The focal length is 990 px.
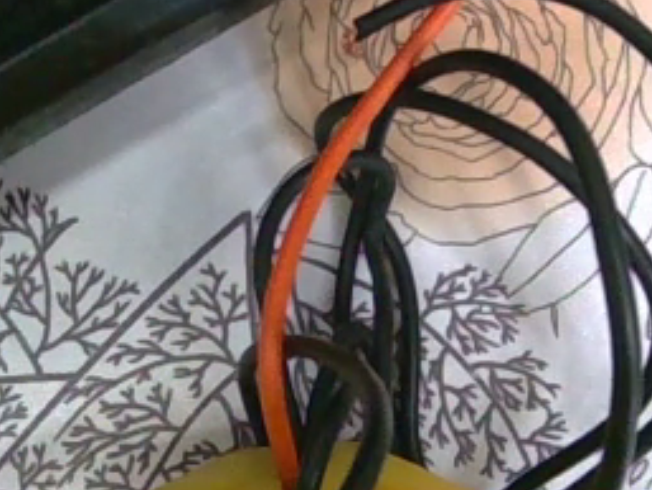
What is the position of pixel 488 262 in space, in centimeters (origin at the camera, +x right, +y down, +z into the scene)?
(1.6, 0.2, 10.2)

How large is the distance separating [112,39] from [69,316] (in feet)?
0.129

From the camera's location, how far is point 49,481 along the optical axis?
9.9cm

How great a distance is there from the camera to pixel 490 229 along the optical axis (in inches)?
4.01

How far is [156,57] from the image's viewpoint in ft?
0.242

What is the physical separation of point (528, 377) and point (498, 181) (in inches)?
0.78

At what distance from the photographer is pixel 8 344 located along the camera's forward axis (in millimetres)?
100

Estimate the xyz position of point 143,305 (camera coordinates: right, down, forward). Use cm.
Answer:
(-1.9, 0.6, 10.0)

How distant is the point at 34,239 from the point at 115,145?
0.041ft

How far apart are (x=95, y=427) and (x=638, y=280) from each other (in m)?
0.056

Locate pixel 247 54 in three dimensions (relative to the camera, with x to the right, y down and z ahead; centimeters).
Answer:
(-0.8, -2.0, 10.2)

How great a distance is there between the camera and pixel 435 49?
10.3 cm

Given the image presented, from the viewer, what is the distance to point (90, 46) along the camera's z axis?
0.069 metres

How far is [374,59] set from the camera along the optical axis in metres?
0.102

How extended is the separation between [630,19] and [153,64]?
0.170 feet

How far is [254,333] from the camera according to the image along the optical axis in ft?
0.330

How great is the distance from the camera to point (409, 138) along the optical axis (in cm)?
10.2
